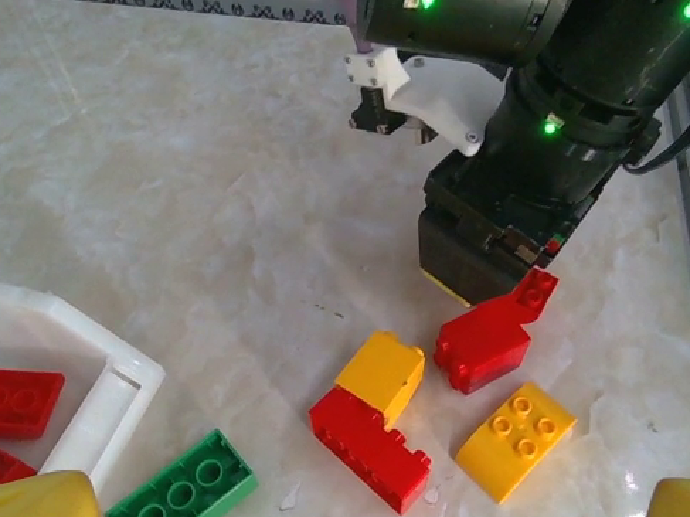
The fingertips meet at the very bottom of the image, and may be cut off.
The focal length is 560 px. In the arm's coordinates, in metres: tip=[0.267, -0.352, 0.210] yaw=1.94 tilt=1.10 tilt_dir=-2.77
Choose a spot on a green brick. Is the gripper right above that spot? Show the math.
Green brick: at (194, 492)
Where the gripper would land: below the picture
Gap right in the picture ~ -0.085 m
Gap up in the picture ~ 0.058 m
Picture right, in the arm's axes = (cos(yaw), sin(yaw)) = (cos(1.94), sin(1.94)) = (-0.361, 0.933)
Picture up, in the arm's axes = (-sin(yaw), cos(yaw)) = (-0.933, -0.361)
Move = gap right * picture right + gap up * picture up = -0.085 * (-0.361, 0.933) + 0.058 * (-0.933, -0.361) = (-0.023, -0.100) m
Target = tip + move = (0.267, -0.352) + (-0.023, -0.100) = (0.244, -0.452) m
Length of the move = sqrt((-0.023)**2 + (-0.100)**2) = 0.103 m
Lined up (within 0.02 m)? 0.103 >= 0.02, so no
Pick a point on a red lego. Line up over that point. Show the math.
Red lego: at (349, 425)
Where the gripper would land: below the picture
Gap right in the picture ~ -0.011 m
Gap up in the picture ~ 0.088 m
Picture right, in the arm's axes = (cos(yaw), sin(yaw)) = (cos(1.94), sin(1.94)) = (-0.361, 0.933)
Picture up, in the arm's axes = (-sin(yaw), cos(yaw)) = (-0.933, -0.361)
Move = gap right * picture right + gap up * picture up = -0.011 * (-0.361, 0.933) + 0.088 * (-0.933, -0.361) = (-0.078, -0.042) m
Target = tip + move = (0.267, -0.352) + (-0.078, -0.042) = (0.189, -0.394) m
Length of the move = sqrt((-0.078)**2 + (-0.042)**2) = 0.089 m
Lined up before the move (within 0.02 m)? 0.089 >= 0.02, so no
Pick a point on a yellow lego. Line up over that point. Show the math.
Yellow lego: at (499, 453)
Where the gripper would land: below the picture
Gap right in the picture ~ 0.064 m
Gap up in the picture ~ 0.078 m
Picture right, in the arm's axes = (cos(yaw), sin(yaw)) = (cos(1.94), sin(1.94)) = (-0.361, 0.933)
Picture up, in the arm's axes = (-sin(yaw), cos(yaw)) = (-0.933, -0.361)
Move = gap right * picture right + gap up * picture up = 0.064 * (-0.361, 0.933) + 0.078 * (-0.933, -0.361) = (-0.096, 0.032) m
Target = tip + move = (0.267, -0.352) + (-0.096, 0.032) = (0.171, -0.320) m
Length of the move = sqrt((-0.096)**2 + 0.032**2) = 0.101 m
Lined up before the move (within 0.02 m)? 0.101 >= 0.02, so no
